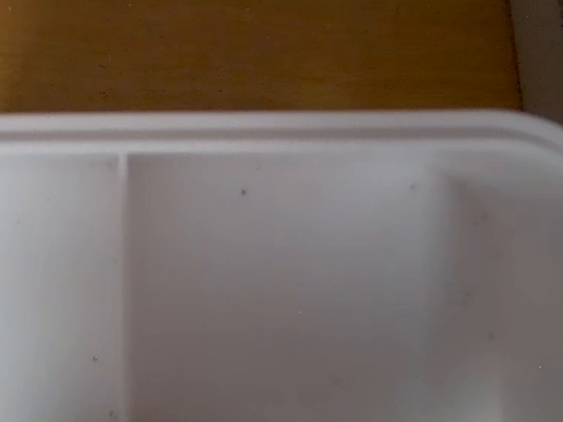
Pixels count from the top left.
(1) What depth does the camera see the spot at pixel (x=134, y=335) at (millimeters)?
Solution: 107 mm
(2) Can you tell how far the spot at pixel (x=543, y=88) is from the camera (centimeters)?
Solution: 26.7 cm
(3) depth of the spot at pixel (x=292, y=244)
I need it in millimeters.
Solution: 116 mm
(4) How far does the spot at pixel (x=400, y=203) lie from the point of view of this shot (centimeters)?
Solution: 12.2 cm
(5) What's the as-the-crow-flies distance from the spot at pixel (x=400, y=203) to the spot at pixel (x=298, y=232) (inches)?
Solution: 0.9 in
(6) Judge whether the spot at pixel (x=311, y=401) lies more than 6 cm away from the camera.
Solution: yes
